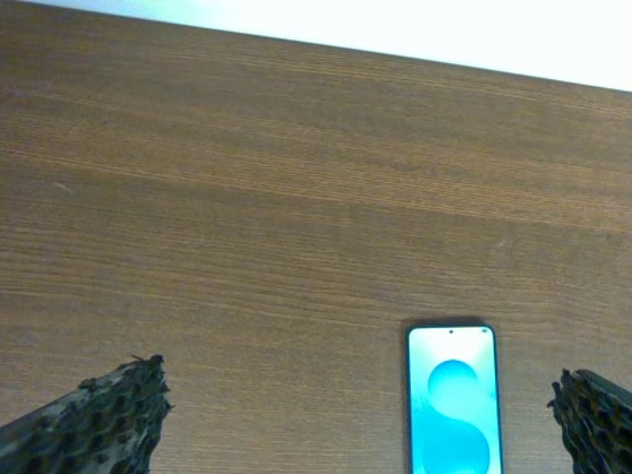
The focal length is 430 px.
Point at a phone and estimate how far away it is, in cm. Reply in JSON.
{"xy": [452, 353], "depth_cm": 35.7}
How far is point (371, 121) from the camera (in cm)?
39.8
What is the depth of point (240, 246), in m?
0.36
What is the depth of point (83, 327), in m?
0.34
